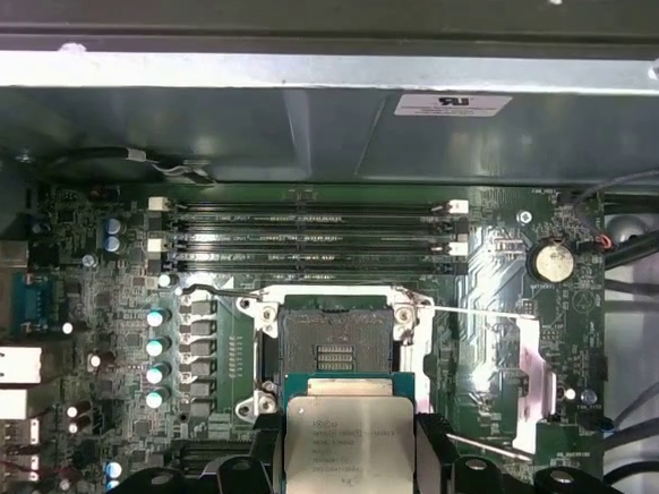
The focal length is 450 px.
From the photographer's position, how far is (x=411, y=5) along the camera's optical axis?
8.8 cm

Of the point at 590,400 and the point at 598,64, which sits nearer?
the point at 598,64

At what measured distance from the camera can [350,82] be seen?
0.291 feet

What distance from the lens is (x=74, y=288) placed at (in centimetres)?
23.4

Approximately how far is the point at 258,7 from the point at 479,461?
11.4 centimetres

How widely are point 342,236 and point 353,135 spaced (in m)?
0.084

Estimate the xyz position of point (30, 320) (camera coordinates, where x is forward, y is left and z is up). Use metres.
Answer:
(0.227, 0.155, -0.038)

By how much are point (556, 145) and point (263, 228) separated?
14.0cm

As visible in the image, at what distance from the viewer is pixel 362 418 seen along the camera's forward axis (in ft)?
0.470

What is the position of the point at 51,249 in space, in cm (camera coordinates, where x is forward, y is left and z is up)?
(23.0, 14.5, -0.1)

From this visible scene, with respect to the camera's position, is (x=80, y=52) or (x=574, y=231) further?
(x=574, y=231)

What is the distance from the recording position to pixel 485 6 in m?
0.088

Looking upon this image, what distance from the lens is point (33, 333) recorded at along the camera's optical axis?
22.5cm

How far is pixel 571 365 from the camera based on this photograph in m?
0.238

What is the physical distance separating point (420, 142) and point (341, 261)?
0.087m

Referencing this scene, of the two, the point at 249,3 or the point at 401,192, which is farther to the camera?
the point at 401,192

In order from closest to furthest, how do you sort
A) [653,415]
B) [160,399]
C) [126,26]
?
1. [126,26]
2. [160,399]
3. [653,415]

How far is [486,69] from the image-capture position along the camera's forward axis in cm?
8.9

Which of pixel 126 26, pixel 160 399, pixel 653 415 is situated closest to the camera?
pixel 126 26

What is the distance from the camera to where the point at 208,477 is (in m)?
0.102

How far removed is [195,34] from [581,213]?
0.734ft

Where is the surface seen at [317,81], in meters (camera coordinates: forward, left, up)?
(0.088, 0.002, 0.032)

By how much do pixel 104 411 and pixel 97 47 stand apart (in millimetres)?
202
